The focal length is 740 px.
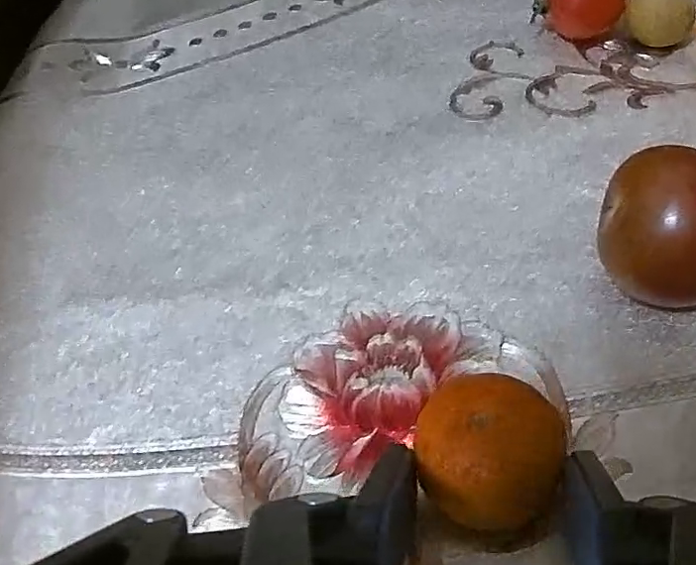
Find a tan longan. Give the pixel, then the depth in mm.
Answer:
[659, 13], 222 mm

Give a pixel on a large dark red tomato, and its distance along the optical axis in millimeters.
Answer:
(679,226), 160 millimeters

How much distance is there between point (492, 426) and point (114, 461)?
10.3 centimetres

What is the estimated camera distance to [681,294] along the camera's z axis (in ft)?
0.549

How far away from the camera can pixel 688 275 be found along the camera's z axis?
0.536 ft

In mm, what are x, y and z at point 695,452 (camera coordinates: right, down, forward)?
(83, 42, 161)

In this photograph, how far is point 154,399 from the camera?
0.194m

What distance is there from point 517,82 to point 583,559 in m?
0.170

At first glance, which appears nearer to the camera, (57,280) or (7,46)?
(57,280)

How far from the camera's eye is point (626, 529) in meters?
0.099

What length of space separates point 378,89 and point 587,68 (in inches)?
2.82

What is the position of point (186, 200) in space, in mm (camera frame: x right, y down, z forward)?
(-51, -26, 230)

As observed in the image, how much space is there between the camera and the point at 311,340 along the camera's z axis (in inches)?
7.75

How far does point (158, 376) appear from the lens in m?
0.197

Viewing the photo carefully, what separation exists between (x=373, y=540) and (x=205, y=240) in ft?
0.440

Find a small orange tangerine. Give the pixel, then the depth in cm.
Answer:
[493,451], 13.8 cm

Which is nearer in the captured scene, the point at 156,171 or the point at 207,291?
the point at 207,291

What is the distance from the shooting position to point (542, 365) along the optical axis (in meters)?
0.181

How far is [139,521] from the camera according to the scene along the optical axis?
0.324 ft

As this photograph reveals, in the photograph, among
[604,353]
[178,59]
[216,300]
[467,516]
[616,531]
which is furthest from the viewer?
[178,59]
